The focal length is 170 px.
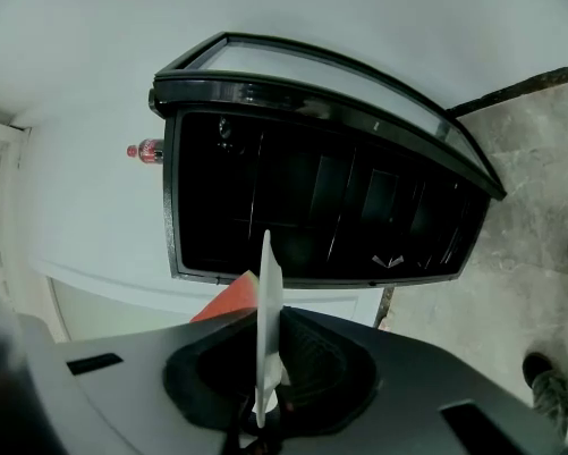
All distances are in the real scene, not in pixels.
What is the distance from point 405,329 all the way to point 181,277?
1.113m

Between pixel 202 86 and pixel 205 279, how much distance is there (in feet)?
1.213

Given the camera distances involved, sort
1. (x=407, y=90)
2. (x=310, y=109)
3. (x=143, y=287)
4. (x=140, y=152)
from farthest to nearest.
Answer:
1. (x=143, y=287)
2. (x=407, y=90)
3. (x=140, y=152)
4. (x=310, y=109)

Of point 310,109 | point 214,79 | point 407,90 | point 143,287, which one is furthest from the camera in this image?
point 143,287

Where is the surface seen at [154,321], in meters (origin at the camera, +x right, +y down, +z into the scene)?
(-0.670, 0.496, 0.695)

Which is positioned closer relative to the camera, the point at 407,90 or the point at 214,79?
the point at 214,79

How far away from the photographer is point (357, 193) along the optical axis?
2.061 ft

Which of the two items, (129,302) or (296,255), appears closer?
(296,255)

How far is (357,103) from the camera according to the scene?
0.219 m

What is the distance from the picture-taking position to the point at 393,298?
2.964 feet

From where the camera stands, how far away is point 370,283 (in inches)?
16.94

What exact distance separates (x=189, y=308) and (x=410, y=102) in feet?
4.142

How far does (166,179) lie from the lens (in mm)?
273

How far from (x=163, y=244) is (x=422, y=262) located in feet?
3.371

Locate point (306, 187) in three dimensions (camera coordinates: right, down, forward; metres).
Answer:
(0.081, -0.142, 0.599)

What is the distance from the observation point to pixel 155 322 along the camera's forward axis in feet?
2.288

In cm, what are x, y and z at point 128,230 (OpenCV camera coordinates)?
(-67.6, 1.7, 58.8)

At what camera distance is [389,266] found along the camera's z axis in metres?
0.477

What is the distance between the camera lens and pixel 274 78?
0.637 feet

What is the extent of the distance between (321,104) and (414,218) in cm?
60.7

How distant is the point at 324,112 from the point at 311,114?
0.071 feet

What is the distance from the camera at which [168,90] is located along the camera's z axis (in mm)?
182

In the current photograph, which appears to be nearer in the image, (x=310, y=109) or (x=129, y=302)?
(x=310, y=109)
